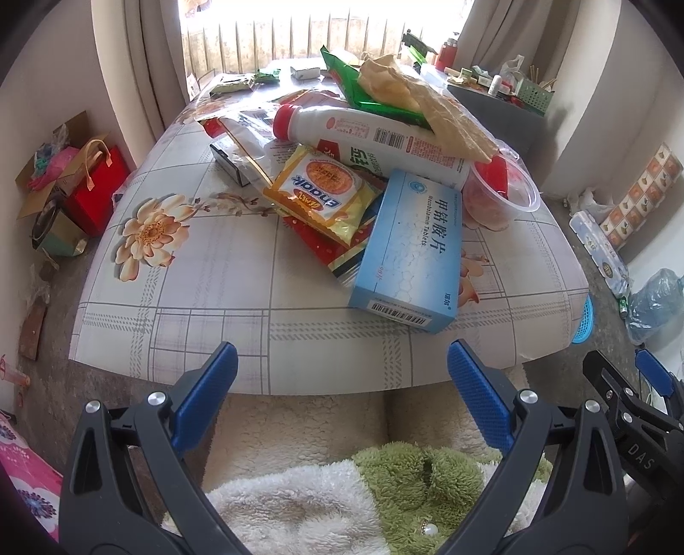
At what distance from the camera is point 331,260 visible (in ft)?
0.665

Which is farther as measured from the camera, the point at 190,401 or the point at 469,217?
the point at 469,217

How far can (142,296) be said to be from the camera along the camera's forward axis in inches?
7.17

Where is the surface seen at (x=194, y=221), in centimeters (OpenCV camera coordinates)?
(-14.9, -5.0, 22.9)

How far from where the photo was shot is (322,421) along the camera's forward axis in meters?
0.179

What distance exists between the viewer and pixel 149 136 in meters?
0.939

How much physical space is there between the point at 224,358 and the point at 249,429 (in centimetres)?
11.7

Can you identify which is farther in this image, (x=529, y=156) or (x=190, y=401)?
(x=529, y=156)

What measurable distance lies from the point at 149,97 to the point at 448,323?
4.903 feet

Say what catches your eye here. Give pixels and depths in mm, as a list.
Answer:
- blue medicine box [408,248]: 184 mm

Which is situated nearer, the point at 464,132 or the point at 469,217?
the point at 464,132

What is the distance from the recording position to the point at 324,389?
16.8 centimetres

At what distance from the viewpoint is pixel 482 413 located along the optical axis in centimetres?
7.1

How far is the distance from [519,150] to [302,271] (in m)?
1.376

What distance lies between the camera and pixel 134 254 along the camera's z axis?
0.664 feet

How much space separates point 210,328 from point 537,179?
1.603 m

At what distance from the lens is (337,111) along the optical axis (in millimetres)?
218

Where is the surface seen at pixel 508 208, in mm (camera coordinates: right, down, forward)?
(144, -56, 194)
